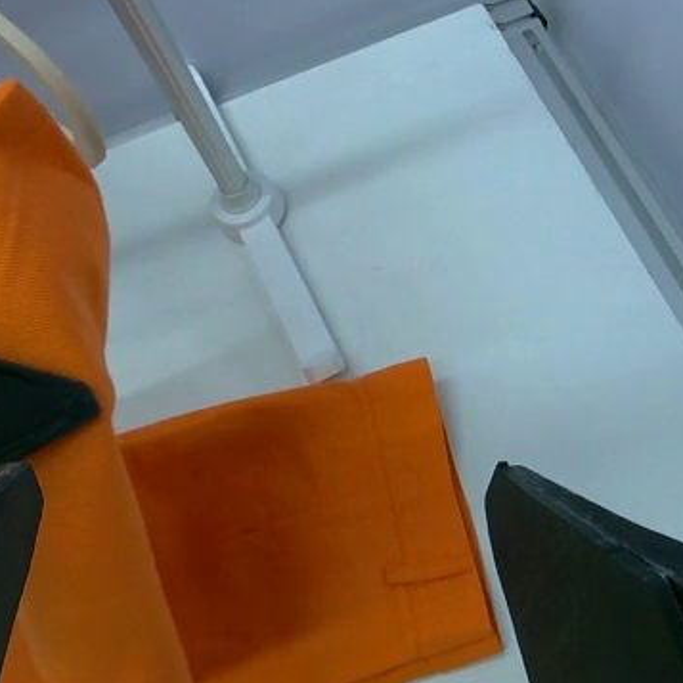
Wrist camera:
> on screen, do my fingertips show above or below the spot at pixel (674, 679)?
above
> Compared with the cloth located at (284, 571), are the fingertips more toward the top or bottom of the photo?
top
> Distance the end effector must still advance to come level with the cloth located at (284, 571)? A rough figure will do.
6 inches
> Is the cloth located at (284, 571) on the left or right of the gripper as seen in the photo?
right
